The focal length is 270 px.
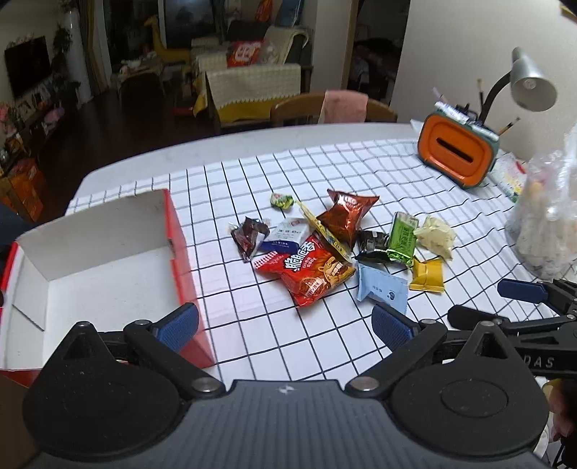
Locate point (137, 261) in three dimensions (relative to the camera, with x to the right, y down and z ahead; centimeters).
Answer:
(-22.7, 3.1, 37.0)

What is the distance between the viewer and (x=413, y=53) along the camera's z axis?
92.7 cm

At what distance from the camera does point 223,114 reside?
6.057ft

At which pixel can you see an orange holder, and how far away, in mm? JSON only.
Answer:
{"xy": [456, 155], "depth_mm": 512}

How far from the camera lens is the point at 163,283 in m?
0.350

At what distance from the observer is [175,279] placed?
24.1 centimetres

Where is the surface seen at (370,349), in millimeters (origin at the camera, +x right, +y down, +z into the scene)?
(105, 134, 305)

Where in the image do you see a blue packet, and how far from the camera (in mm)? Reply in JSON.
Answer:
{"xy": [382, 287], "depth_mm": 342}

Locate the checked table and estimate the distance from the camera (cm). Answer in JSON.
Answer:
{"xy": [252, 325], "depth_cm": 32.3}

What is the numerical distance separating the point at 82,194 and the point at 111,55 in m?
4.525

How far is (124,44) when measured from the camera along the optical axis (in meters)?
2.925

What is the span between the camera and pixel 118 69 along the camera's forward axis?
238.3cm

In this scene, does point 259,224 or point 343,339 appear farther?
point 259,224

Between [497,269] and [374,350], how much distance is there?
0.312 meters

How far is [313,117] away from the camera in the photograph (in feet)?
2.751

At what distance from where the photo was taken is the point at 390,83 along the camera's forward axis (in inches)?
106.58

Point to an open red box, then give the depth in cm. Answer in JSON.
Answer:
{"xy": [108, 267], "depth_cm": 35.8}

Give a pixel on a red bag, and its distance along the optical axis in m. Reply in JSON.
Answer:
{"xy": [306, 271], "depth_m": 0.336}

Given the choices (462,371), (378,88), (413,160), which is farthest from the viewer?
(378,88)

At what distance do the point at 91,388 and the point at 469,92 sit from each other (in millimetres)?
1202

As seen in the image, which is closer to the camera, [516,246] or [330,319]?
[330,319]

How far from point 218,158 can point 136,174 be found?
18.9 cm
